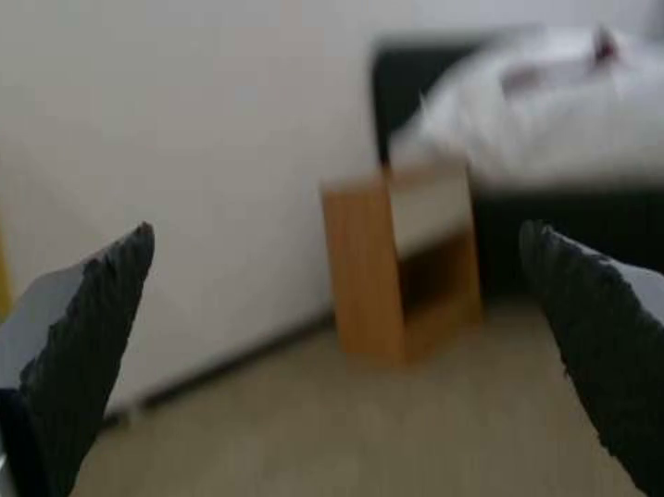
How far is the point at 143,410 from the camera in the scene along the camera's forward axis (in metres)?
1.38

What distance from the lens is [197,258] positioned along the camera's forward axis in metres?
1.49

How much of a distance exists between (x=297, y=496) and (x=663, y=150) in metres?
1.06

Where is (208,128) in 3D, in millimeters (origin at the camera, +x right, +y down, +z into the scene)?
(-420, -307, 1508)

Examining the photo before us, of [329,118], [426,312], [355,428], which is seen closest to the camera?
[355,428]

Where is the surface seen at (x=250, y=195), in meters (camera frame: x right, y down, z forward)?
(-0.294, -0.142, 1.608)

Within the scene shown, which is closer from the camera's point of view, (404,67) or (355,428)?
(355,428)

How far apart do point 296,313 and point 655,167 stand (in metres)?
1.14

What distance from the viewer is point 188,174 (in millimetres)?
1472

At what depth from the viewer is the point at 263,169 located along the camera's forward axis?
1640 mm

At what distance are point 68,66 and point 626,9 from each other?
350.7 centimetres

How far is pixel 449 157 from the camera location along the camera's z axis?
1458 millimetres

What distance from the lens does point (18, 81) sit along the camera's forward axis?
1.18 meters

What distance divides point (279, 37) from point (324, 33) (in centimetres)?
21.1

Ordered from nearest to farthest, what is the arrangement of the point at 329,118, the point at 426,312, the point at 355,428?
1. the point at 355,428
2. the point at 426,312
3. the point at 329,118

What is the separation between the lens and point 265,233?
165.0 cm

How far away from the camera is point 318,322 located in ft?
5.85

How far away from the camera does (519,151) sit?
1420 mm

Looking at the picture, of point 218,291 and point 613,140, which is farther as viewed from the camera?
point 218,291

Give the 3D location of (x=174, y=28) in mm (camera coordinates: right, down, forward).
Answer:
(-514, -539, 1433)

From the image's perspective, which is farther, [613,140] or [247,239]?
[247,239]

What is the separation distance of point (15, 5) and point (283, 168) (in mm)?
902

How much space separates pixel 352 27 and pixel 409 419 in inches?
48.85
